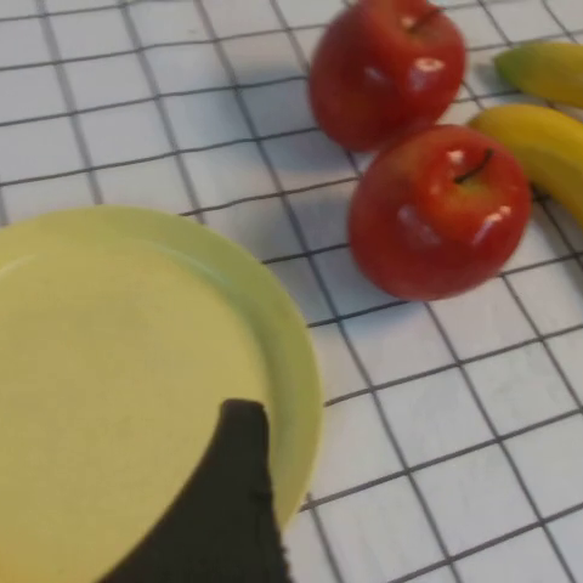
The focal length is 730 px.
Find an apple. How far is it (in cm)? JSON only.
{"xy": [389, 61], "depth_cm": 35.0}
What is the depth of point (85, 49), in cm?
42.8
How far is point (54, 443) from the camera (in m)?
0.310
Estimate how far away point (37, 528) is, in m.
0.293
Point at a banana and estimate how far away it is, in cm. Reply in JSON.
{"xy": [556, 148], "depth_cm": 38.2}
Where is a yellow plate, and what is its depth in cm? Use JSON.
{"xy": [51, 379], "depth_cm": 32.4}
